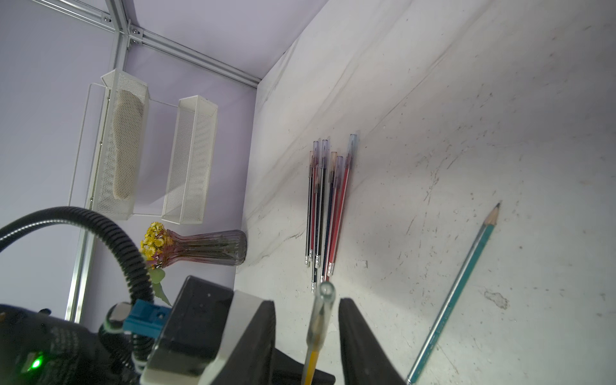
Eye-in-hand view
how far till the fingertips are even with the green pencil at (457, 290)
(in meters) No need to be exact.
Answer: 0.07m
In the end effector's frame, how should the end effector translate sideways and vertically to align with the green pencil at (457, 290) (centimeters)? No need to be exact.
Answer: 13cm right; 7cm down
